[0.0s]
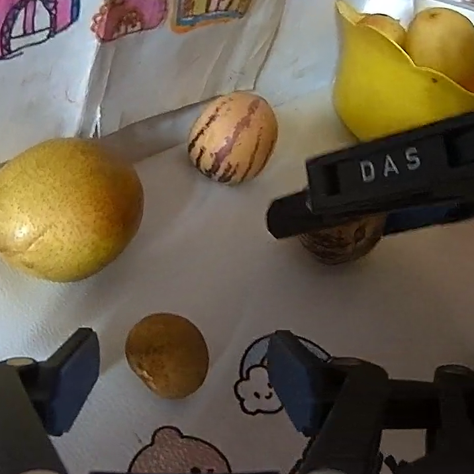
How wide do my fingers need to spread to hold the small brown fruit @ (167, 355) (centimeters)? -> 2.5
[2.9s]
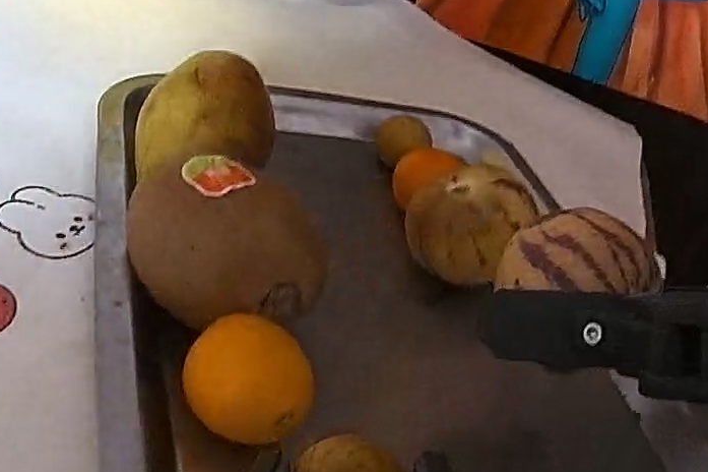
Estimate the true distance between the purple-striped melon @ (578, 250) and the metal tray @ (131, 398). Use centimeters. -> 12.5
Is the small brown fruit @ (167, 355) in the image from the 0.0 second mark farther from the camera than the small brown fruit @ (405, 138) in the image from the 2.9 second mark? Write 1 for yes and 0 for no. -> 0
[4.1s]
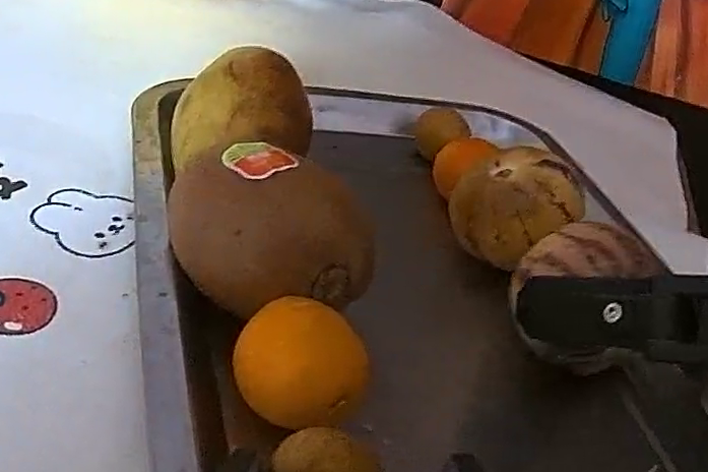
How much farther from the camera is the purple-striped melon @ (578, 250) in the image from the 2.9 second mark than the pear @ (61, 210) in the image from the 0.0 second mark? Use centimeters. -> 4.1
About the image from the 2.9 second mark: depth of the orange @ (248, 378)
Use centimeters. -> 18.5
